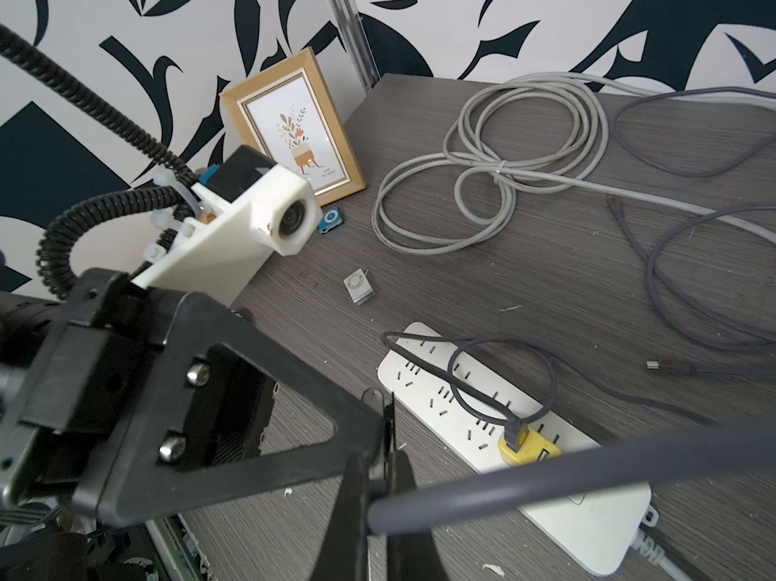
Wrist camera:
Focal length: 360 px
Viewed through the wrist-mounted camera, the white power strip is displaced vertically from the gripper's boresight by 0.178 metres down.
The separation between the fingertips and the yellow charger cube measures 0.201 metres.
Taken left-right from the claw, the white power strip is located 0.146 metres to the right.
The distance between the lens and the white power strip is 0.253 metres.
